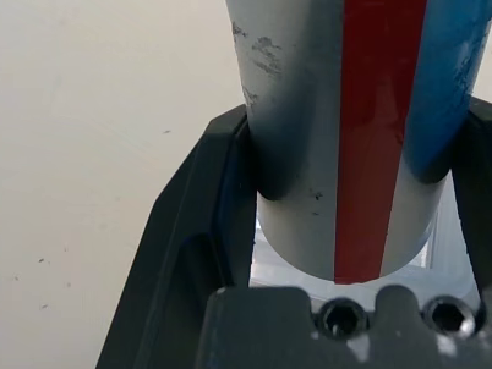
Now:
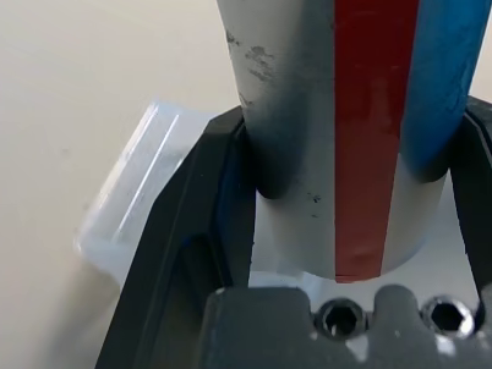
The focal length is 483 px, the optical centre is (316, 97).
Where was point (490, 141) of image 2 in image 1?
on the gripper
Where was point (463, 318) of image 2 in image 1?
on the gripper
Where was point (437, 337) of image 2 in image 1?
on the gripper
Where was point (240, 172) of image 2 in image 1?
on the gripper
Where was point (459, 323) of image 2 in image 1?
on the gripper
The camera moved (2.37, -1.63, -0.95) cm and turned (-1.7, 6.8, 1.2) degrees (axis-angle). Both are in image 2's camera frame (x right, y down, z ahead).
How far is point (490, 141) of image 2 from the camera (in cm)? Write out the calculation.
Match in image 1: it moves with the camera, so can't triangulate
Depth by eye ≈ 9.5 cm
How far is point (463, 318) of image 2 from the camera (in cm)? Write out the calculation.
Match in image 1: it moves with the camera, so can't triangulate
Depth by eye ≈ 5.9 cm
